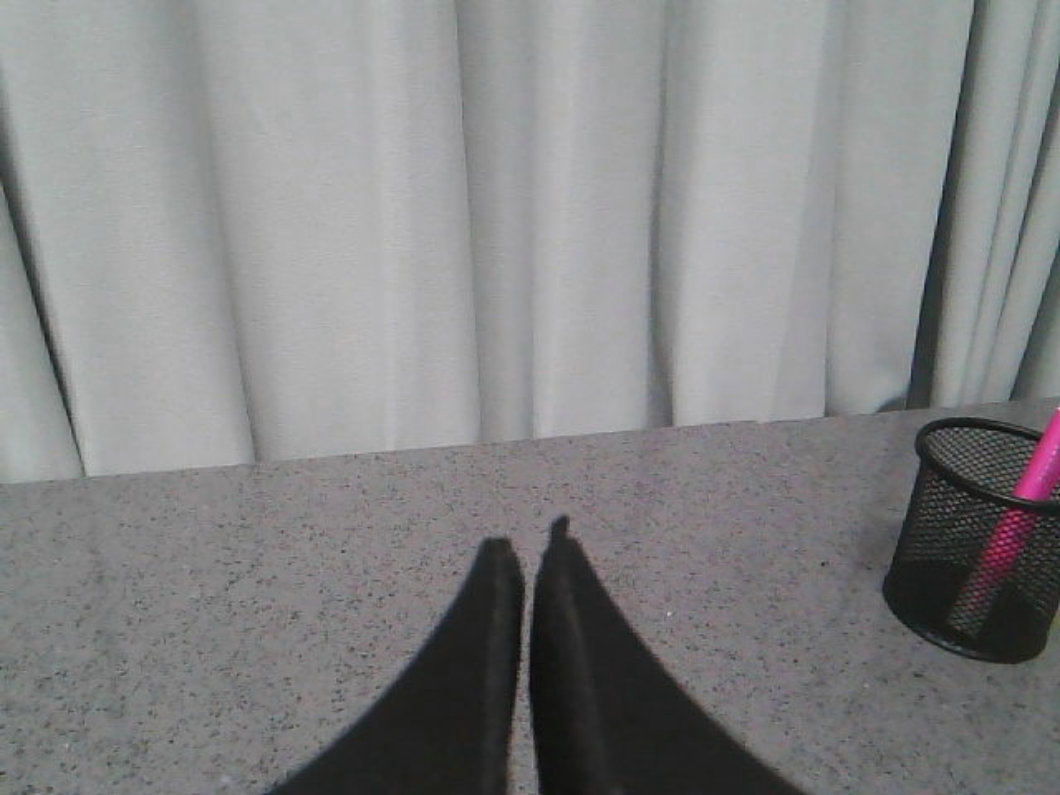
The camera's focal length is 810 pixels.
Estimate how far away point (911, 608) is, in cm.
43.6
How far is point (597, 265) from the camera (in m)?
0.575
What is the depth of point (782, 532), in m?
0.509
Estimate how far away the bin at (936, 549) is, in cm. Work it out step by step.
True span ≈ 12.3 cm
Opposite edges: (958, 653), (1009, 424)
Apparent span = √((1009 - 958)² + (653 - 424)²) = 235 px
Distance = focal length · true span / apparent span = 810 · 12.3 / 235 = 42.4 cm
